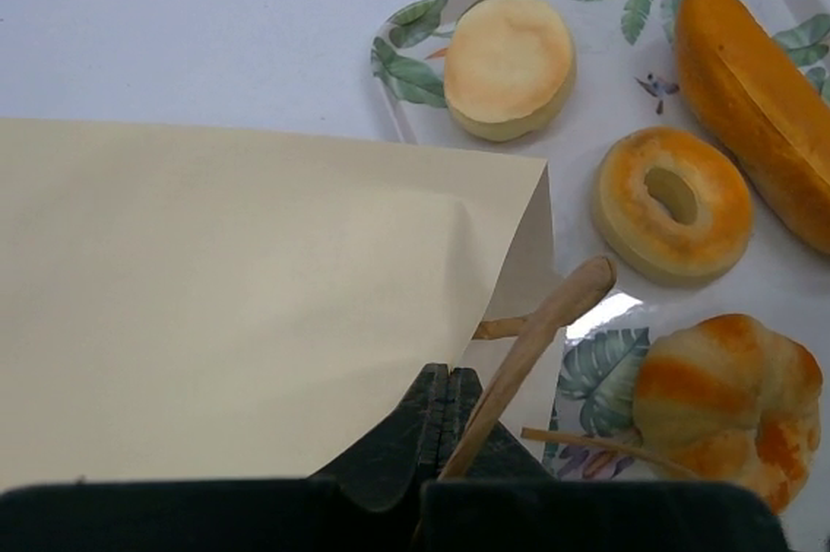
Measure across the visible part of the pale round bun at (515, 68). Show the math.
Physical size: about 7.5 cm
Edges: (444, 68), (575, 68)
Apparent size = 575 - 444 = 131 px
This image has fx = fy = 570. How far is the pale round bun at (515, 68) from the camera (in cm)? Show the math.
Distance = focal length * physical size / apparent size = 570 * 7.5 / 131 = 32.6 cm
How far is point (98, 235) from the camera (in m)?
0.246
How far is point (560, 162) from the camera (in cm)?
36.3
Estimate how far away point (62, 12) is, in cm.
37.6
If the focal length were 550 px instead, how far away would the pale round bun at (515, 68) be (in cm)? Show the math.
Distance = focal length * physical size / apparent size = 550 * 7.5 / 131 = 31.5 cm
